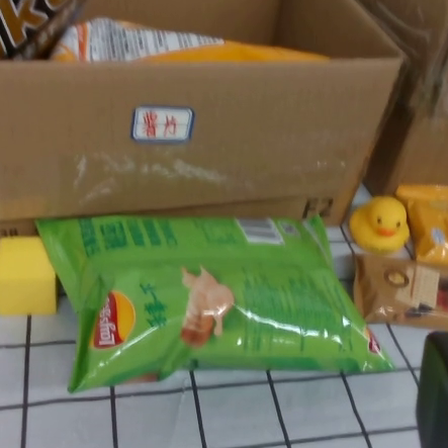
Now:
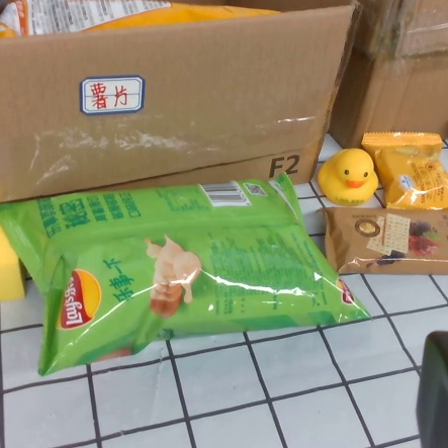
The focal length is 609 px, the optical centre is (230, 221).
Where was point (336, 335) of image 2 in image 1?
[359, 384]
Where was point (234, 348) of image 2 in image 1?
[256, 386]
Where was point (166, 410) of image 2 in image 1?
[185, 441]
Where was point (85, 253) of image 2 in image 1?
[122, 275]
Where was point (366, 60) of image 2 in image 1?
[405, 113]
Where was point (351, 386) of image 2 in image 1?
[371, 438]
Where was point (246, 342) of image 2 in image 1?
[268, 381]
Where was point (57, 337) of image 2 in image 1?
[88, 356]
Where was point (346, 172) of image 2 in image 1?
[379, 220]
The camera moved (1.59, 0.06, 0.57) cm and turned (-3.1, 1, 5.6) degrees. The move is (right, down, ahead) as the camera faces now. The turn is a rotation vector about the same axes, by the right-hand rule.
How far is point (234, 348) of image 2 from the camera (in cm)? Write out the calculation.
Same point in image 1: (256, 386)
Lens distortion: small
Without the rotation = (256, 386) rotated by (3.1, -1, -5.6) degrees = (259, 348)
Shift in x = 259 - 234 = 25 px
Pixels from centre = 259 - 230 = 29 px
Depth = (focal length · move right - pixels from centre · move ahead) / shift = (609 · 1.59 - 29 · 0.57) / 25 = (968.31 - 16.53) / 25 = 951.78 / 25 = 38.1 cm
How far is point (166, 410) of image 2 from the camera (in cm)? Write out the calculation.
Same point in image 1: (185, 441)
Lens distortion: small
Without the rotation = (185, 441) rotated by (3.1, -1, -5.6) degrees = (195, 408)
Shift in x = 195 - 166 = 29 px
Pixels from centre = 195 - 230 = -35 px
Depth = (focal length · move right - pixels from centre · move ahead) / shift = (609 · 1.59 - (-35) · 0.57) / 29 = (968.31 - (-19.95)) / 29 = 988.26 / 29 = 34.1 cm
